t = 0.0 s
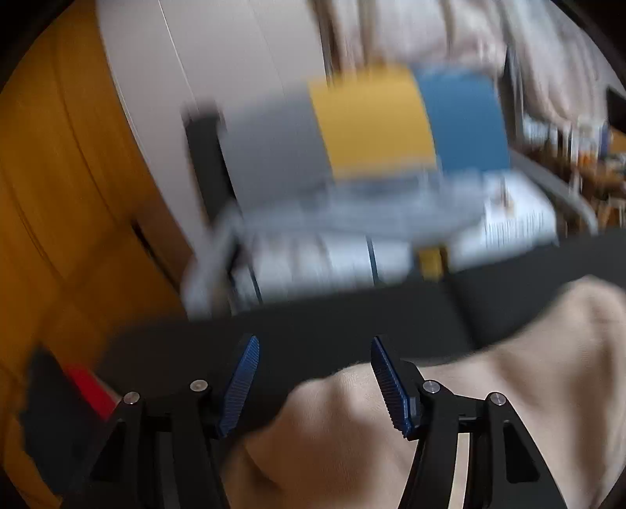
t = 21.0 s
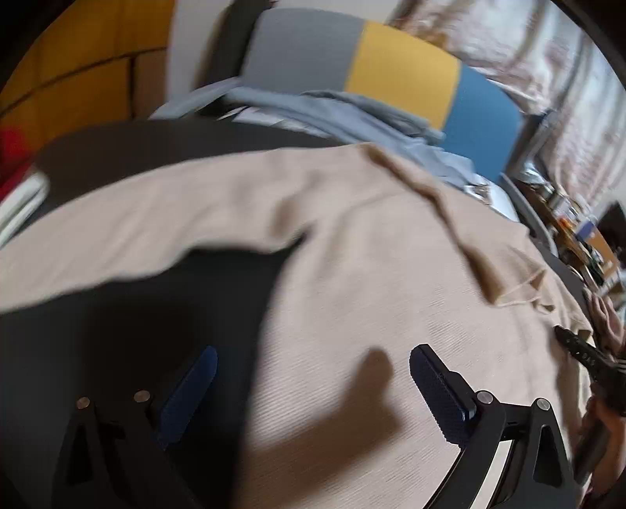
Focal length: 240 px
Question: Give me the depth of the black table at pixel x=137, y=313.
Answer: 0.111 metres.

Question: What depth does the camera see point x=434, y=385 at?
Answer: 0.081 metres.

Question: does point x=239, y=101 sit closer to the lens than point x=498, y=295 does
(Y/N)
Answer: N.

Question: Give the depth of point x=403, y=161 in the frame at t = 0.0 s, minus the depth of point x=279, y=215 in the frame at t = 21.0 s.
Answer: 0.551 metres.

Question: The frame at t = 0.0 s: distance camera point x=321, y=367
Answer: 0.299 metres.

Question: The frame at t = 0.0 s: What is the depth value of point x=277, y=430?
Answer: 0.233 metres.

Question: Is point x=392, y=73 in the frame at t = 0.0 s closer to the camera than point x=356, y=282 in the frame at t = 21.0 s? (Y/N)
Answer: N.

